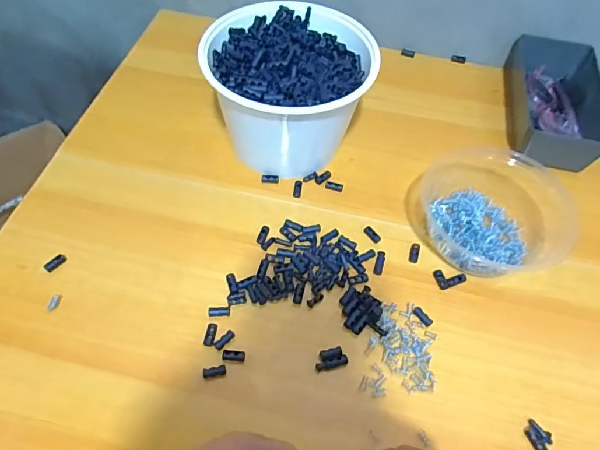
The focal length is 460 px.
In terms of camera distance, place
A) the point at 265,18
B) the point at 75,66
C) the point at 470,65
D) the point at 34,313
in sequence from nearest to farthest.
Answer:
the point at 34,313, the point at 265,18, the point at 470,65, the point at 75,66

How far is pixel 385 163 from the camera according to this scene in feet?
1.700

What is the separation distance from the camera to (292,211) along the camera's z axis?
0.465 metres

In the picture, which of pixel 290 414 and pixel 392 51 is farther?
pixel 392 51

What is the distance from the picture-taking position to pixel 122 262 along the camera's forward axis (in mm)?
427

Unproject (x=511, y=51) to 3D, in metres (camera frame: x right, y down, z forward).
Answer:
(0.272, -0.223, 0.603)

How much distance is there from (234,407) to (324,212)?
0.203 metres

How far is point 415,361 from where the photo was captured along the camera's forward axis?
388 mm

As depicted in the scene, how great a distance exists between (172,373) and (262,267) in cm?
11.8

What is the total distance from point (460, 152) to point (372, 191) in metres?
0.124

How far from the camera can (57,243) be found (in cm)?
43.0

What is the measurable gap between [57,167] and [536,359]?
0.496 meters

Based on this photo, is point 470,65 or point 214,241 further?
point 470,65

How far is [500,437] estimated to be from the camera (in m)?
0.359

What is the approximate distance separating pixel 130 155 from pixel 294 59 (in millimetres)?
205

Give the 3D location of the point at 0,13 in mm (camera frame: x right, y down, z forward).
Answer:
(-474, -336, 729)

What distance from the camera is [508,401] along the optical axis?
1.237 ft

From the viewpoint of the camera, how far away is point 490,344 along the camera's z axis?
405 millimetres

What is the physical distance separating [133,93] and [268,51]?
0.202 metres

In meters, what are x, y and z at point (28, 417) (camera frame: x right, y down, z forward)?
(-0.206, 0.146, 0.349)

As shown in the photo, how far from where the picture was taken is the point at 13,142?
936 millimetres

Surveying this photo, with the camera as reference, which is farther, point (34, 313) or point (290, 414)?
point (34, 313)

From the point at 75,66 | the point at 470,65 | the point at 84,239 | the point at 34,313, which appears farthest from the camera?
the point at 75,66
